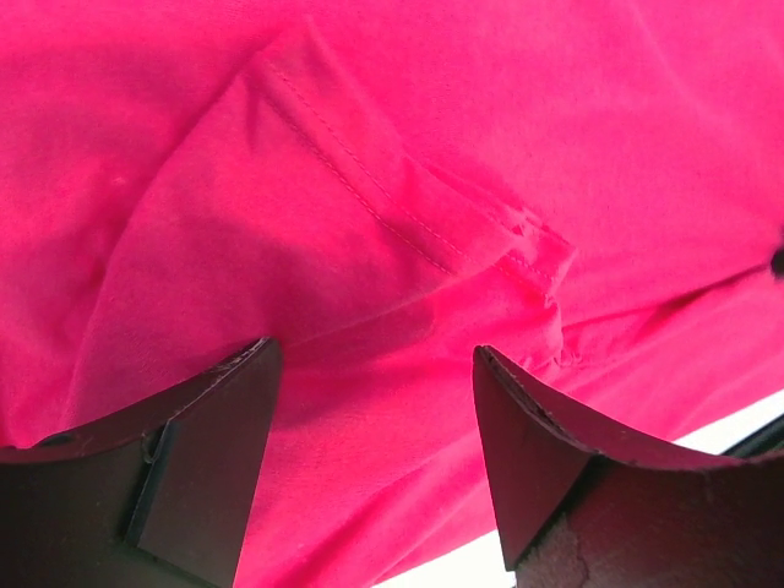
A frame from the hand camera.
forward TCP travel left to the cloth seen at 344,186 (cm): 3.3
